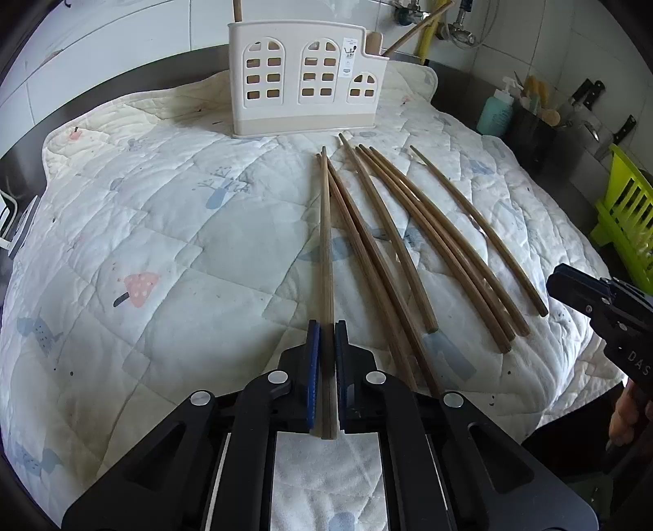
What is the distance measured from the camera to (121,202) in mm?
174

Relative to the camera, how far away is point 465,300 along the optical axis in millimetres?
151

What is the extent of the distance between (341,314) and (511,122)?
56.1 cm

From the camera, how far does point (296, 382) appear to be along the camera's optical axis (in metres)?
0.079

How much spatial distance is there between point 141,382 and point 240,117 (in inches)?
10.61

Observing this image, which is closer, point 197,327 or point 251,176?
point 197,327

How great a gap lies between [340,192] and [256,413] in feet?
0.574

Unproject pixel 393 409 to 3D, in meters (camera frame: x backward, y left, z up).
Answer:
(-0.064, -0.019, -0.043)

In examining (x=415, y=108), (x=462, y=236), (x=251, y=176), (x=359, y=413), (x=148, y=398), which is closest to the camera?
(x=359, y=413)

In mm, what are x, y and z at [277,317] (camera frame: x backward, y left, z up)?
(-133, 28, -29)

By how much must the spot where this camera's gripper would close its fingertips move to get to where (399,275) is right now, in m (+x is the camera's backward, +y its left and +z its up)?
(-0.027, -0.046, 0.027)

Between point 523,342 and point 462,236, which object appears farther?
point 462,236

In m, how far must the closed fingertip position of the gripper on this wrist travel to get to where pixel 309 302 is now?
0.019

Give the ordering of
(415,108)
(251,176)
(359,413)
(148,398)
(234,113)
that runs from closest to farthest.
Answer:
1. (359,413)
2. (148,398)
3. (251,176)
4. (234,113)
5. (415,108)

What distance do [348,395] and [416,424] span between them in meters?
0.025

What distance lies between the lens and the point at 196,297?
0.132 m

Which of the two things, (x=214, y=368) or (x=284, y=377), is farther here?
(x=214, y=368)

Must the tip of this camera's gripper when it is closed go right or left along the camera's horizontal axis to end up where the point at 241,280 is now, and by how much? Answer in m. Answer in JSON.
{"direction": "left", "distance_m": 0.052}

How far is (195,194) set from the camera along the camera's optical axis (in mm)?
186

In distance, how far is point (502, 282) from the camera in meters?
0.164

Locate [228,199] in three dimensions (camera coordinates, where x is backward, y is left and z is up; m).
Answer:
(-0.185, 0.080, 0.051)

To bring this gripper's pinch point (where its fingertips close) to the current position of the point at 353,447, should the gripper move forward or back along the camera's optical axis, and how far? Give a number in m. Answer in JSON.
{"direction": "back", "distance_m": 0.036}

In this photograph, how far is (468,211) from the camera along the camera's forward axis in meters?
0.210

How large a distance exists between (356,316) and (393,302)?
0.97 inches

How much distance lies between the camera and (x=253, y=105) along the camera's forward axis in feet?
0.755

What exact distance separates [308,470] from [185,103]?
0.435 metres

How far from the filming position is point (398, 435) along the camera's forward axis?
0.177 feet
